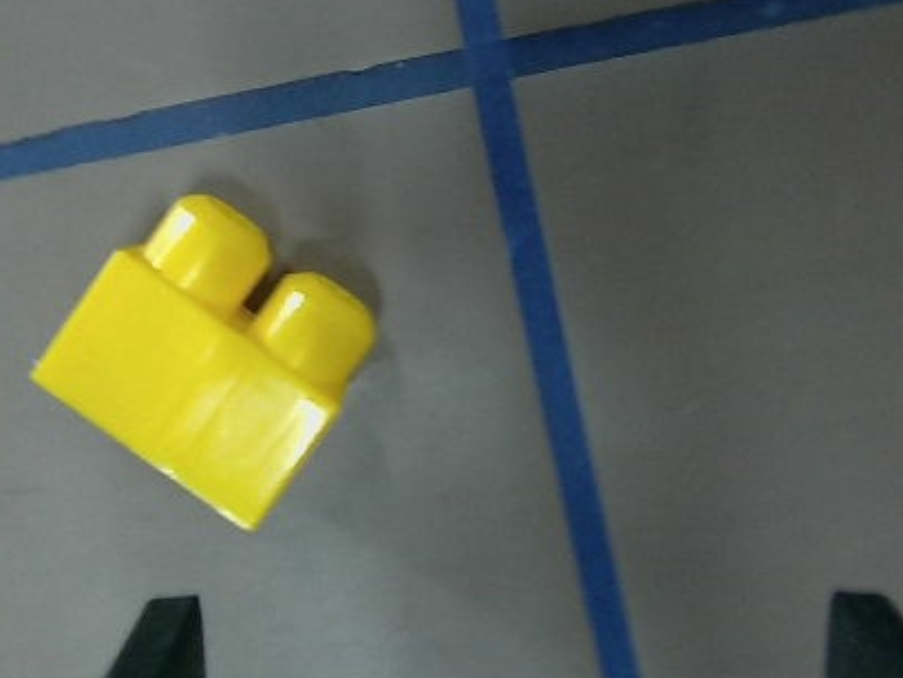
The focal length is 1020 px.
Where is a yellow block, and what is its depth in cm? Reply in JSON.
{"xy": [210, 389], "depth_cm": 23.4}
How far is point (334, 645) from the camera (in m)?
0.271
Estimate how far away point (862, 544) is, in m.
0.266
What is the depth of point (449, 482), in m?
0.268
